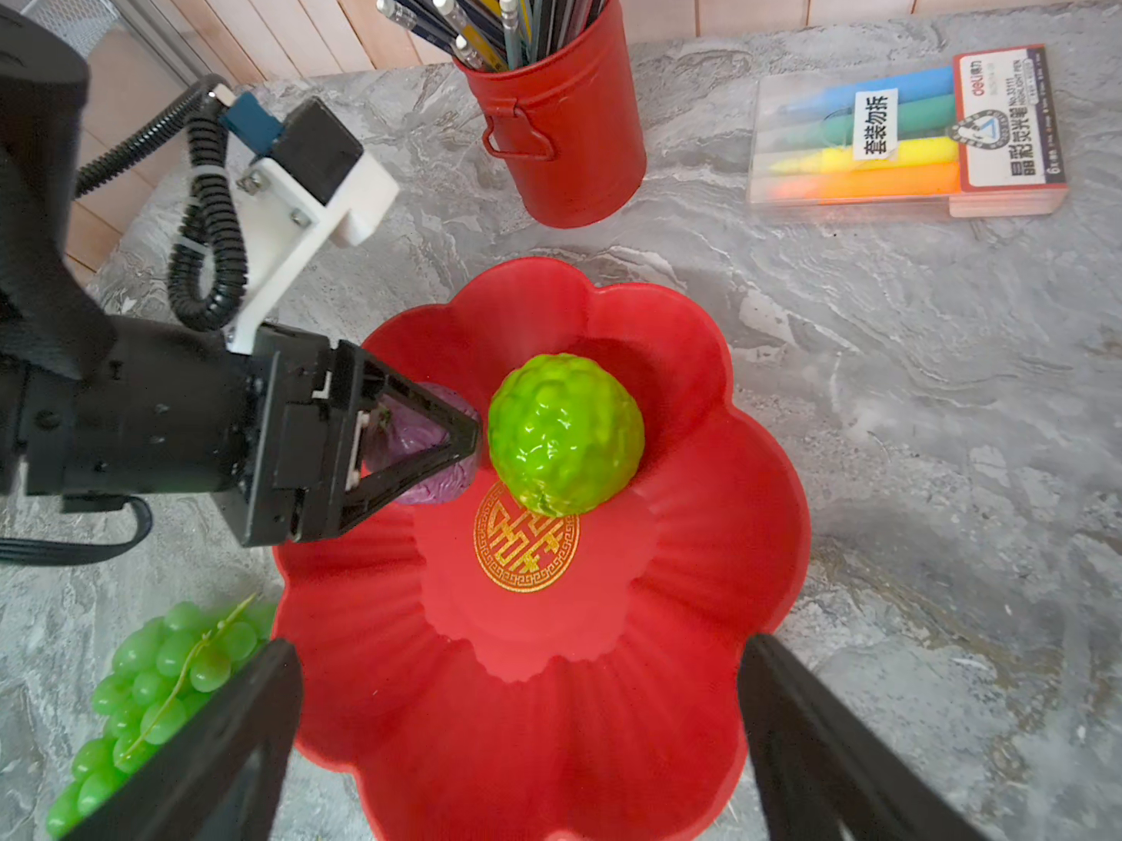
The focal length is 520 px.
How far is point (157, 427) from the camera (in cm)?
16.1
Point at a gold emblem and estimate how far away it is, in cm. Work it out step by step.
Position in the image: (526, 544)
Opposite edges: (474, 522), (567, 564)
Apparent span = √((567 - 474)² + (564 - 522)²) = 102 px
True span ≈ 5.6 cm
Distance from the camera = focal length · true span / apparent span = 520 · 5.6 / 102 = 28.5 cm
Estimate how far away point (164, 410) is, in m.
0.163
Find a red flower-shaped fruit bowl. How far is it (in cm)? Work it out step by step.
Position in the image: (521, 650)
Opposite edges: (277, 549), (809, 549)
Apparent span = 809 - 277 = 532 px
True span ≈ 24.4 cm
Distance from the camera = focal length · true span / apparent span = 520 · 24.4 / 532 = 23.8 cm
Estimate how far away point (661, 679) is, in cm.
21.0
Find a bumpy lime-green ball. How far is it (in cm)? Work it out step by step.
Position in the image: (567, 432)
Opposite edges: (519, 368), (608, 499)
Apparent span = √((608 - 519)² + (499 - 368)²) = 158 px
True span ≈ 6.7 cm
Distance from the camera = focal length · true span / apparent span = 520 · 6.7 / 158 = 22.1 cm
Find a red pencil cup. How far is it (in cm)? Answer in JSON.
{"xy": [561, 131], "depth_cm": 28.8}
